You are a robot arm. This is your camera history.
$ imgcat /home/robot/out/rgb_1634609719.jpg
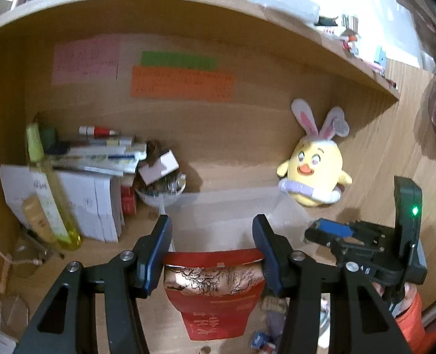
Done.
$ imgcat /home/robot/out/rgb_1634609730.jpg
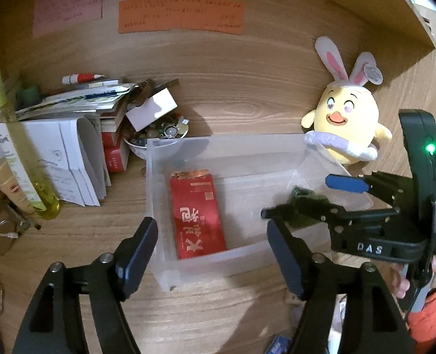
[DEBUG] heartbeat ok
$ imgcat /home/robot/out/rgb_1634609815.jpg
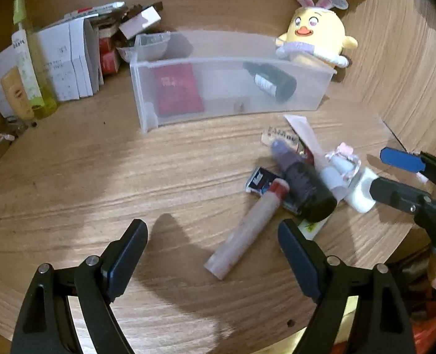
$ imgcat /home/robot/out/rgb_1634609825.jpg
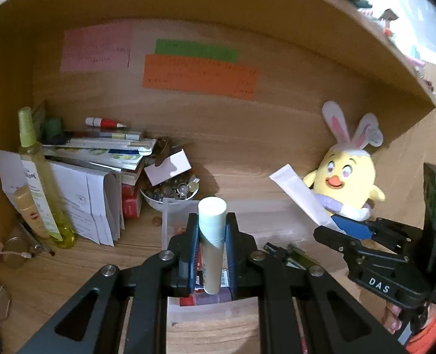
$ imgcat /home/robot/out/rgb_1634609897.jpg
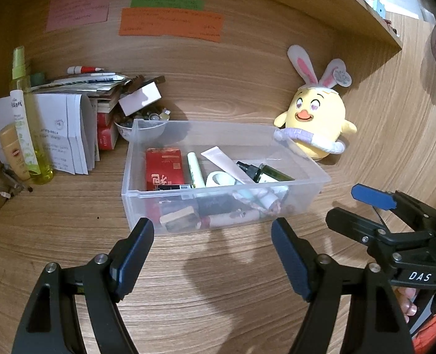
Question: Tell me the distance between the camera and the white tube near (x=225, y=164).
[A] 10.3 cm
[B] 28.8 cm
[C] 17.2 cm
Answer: B

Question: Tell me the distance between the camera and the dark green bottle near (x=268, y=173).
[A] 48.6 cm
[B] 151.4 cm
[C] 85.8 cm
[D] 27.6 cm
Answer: D

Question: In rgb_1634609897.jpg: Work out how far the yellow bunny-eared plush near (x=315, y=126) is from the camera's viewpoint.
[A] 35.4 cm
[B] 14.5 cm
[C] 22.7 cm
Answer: A

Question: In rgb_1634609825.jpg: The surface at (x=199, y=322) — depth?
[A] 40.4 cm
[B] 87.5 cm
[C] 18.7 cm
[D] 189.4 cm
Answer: C

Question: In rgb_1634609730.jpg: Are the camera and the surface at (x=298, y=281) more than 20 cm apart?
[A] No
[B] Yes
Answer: A

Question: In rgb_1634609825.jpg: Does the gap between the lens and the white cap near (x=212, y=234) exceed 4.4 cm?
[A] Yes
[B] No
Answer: A

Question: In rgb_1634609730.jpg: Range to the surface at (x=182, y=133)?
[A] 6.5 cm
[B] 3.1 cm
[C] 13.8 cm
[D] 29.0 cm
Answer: D

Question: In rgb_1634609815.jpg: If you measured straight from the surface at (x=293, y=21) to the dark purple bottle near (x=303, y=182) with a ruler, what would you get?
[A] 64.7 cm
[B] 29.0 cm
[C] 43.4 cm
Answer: C

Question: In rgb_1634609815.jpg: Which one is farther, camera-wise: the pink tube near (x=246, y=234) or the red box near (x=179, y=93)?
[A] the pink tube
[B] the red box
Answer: B

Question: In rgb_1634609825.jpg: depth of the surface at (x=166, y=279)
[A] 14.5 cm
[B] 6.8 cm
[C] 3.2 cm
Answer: B

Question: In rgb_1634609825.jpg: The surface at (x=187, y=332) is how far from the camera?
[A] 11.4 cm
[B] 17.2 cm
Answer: B

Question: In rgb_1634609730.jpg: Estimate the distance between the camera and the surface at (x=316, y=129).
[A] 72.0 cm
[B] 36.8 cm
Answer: B

